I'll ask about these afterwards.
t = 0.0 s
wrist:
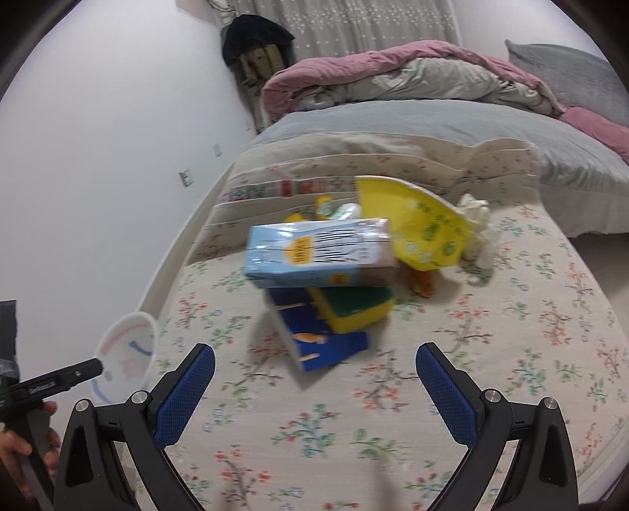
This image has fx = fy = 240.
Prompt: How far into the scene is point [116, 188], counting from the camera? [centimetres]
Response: 61.1

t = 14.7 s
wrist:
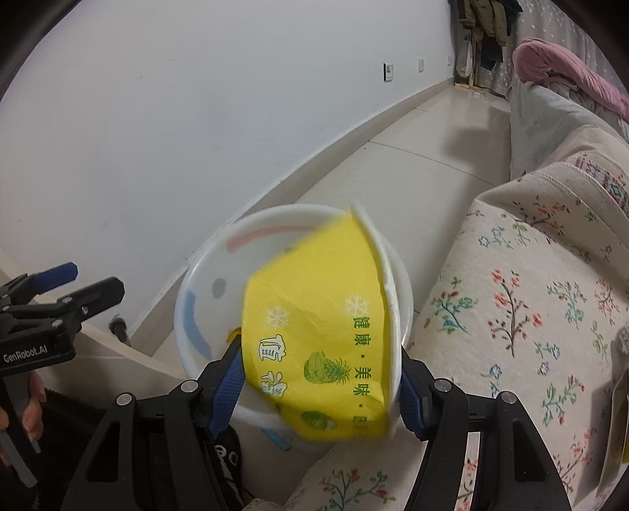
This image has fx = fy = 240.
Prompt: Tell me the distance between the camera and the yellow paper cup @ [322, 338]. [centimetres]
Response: 9.6

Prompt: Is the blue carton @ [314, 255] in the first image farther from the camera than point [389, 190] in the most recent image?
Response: no

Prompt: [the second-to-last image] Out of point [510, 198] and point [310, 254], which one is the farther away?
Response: point [510, 198]

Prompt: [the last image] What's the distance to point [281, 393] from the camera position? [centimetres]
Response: 9.2

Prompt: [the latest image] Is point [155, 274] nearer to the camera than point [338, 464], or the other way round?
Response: point [338, 464]

